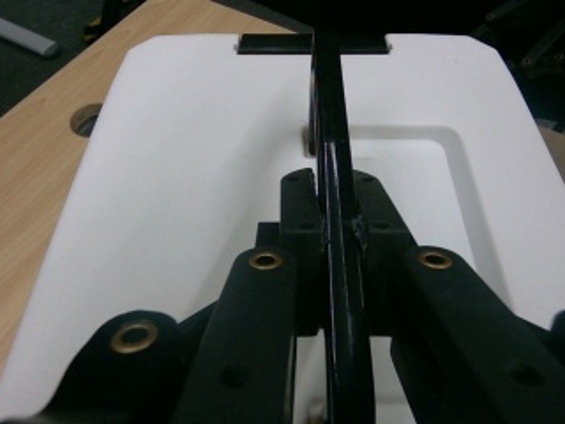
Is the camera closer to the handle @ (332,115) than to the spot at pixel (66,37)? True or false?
true
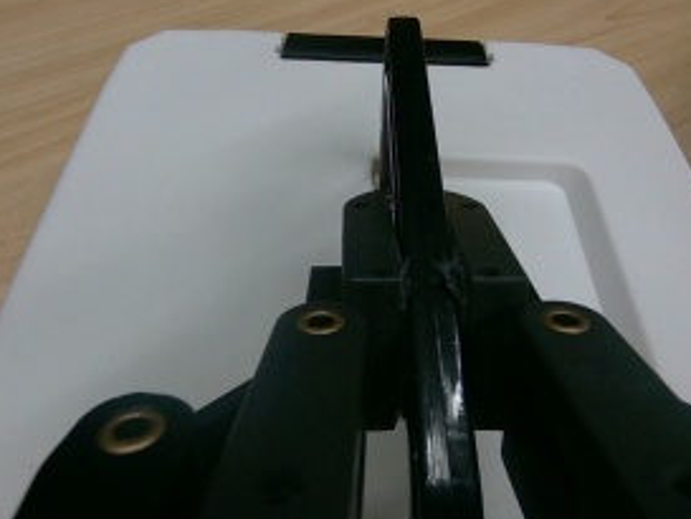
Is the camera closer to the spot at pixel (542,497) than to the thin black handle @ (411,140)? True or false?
true
